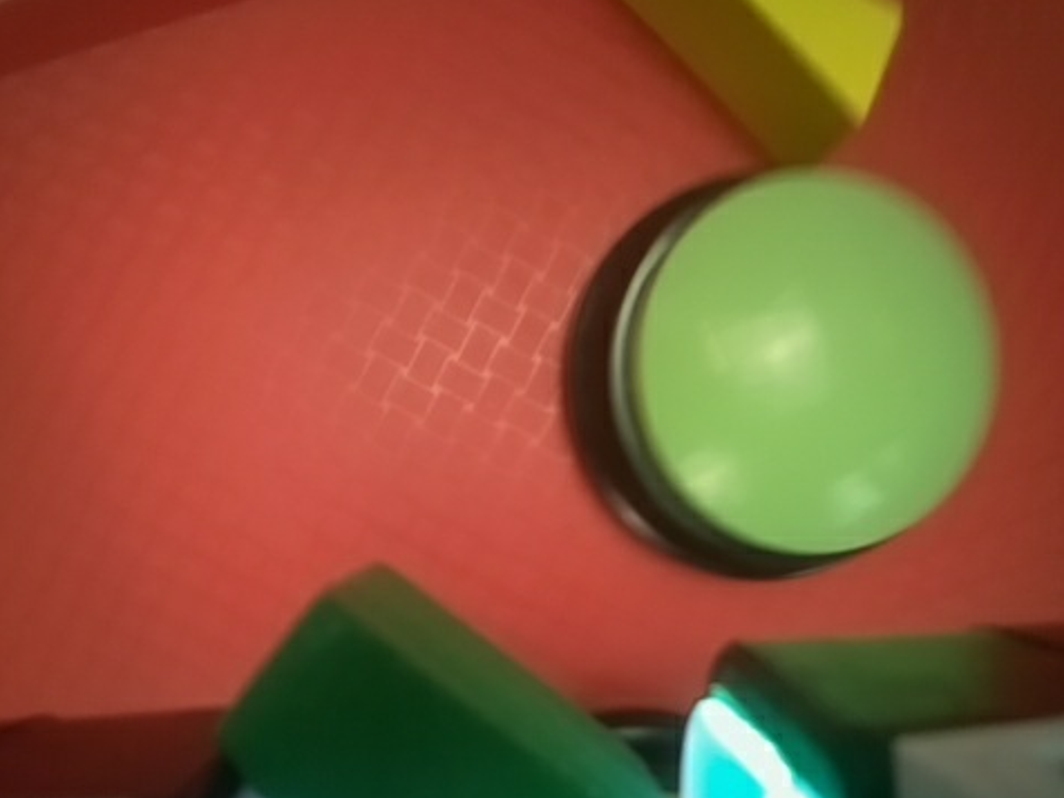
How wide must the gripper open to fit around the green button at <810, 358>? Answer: Around 6.9 centimetres across.
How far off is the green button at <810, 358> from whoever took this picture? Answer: It's roughly 12.6 centimetres from the lens.
